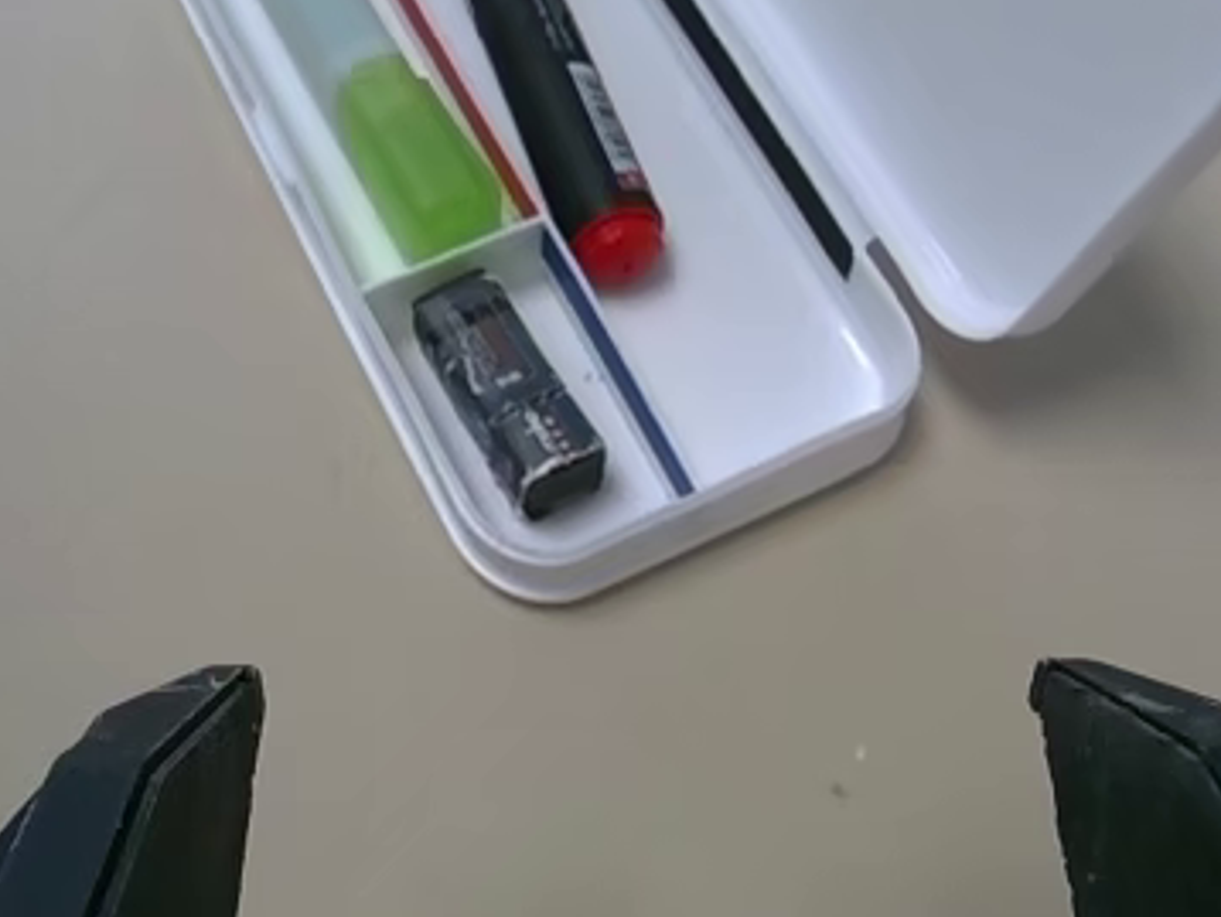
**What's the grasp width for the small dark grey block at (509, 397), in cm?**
My estimate is 1.8 cm.

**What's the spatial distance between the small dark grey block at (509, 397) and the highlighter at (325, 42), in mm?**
Somewhere around 87 mm.

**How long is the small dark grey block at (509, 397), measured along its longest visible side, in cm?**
That's around 4.6 cm.

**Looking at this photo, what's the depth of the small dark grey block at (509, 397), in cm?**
Maybe 23.4 cm.

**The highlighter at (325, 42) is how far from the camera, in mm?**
Roughly 261 mm.

